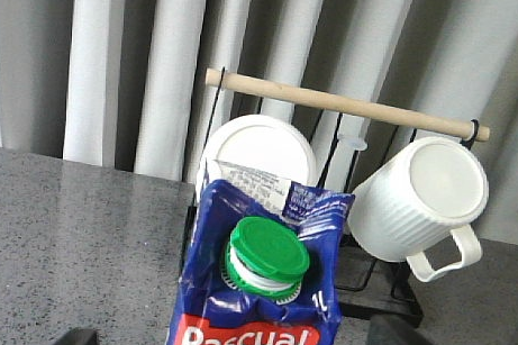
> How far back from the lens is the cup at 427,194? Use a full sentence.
From where the picture was taken, the cup at 427,194 is about 418mm away.
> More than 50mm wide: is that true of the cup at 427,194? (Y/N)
Y
